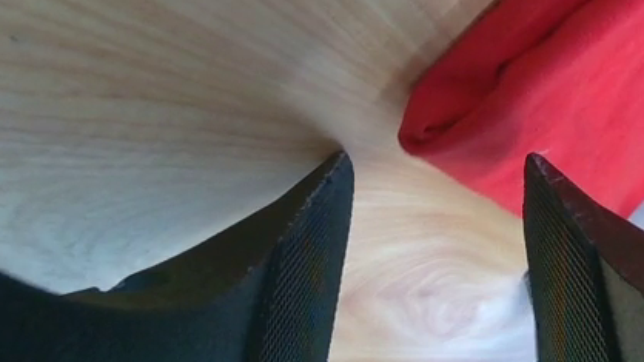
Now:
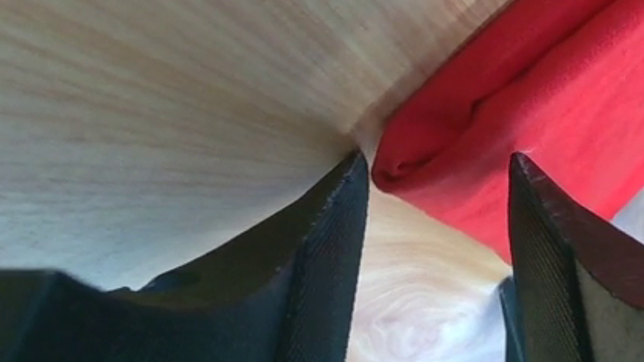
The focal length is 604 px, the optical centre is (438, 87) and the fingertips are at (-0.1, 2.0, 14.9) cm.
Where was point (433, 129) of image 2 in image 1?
[458, 92]
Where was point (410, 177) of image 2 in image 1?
[437, 141]
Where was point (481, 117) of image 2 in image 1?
[506, 81]
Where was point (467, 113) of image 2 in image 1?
[492, 76]
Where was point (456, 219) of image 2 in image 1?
[485, 186]
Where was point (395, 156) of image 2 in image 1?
[421, 119]
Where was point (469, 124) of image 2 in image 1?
[493, 87]
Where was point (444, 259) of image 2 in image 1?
[475, 233]
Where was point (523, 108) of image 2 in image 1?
[548, 72]
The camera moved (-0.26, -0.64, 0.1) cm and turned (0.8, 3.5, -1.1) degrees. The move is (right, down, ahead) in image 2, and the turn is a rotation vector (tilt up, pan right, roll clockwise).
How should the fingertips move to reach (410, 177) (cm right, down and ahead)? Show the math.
In image 1: (437, 141)
Lens distortion: small
Without the rotation = (437, 141) rotated by (-0.8, -3.5, 1.1) degrees = (399, 149)
Parallax in y = 149 - 177 = -28 px
Pixels from centre = 149 - 87 = 62 px
Depth = (focal length * move down - pixels from centre * move ahead) / parallax = (604 * (-0.64) - 62 * 0.1) / (-28) = (-386.56 - 6.2) / (-28) = -392.76 / (-28) = 14.0 cm
Right of the camera = (x - centre x) * depth / focal length = (410 - 438) * 14.0 / 604 = -0.6 cm
Down from the camera = (y - centre y) * depth / focal length = (177 - 87) * 14.0 / 604 = 2.1 cm
From the fingertips = (right, down, depth) - fingertips = (-0.6, 2.1, 14.0) - (-0.1, 2.0, 14.9) = (-0.5, 0.1, -0.9) cm
Would the fingertips close on that exact spot? yes
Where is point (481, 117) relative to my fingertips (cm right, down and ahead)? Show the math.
In image 1: (506, 81)
Lens distortion: small
Without the rotation = (506, 81) rotated by (-0.8, -3.5, 1.1) degrees = (469, 90)
Parallax in y = 90 - 117 = -27 px
Pixels from centre = 90 - 87 = 3 px
Depth = (focal length * move down - pixels from centre * move ahead) / parallax = (604 * (-0.64) - 3 * 0.1) / (-27) = (-386.56 - 0.3) / (-27) = -386.86 / (-27) = 14.3 cm
Right of the camera = (x - centre x) * depth / focal length = (481 - 438) * 14.3 / 604 = 1.0 cm
Down from the camera = (y - centre y) * depth / focal length = (117 - 87) * 14.3 / 604 = 0.7 cm
From the fingertips = (right, down, depth) - fingertips = (1.0, 0.7, 14.3) - (-0.1, 2.0, 14.9) = (1.1, -1.3, -0.6) cm
Would the fingertips close on that exact spot? maybe
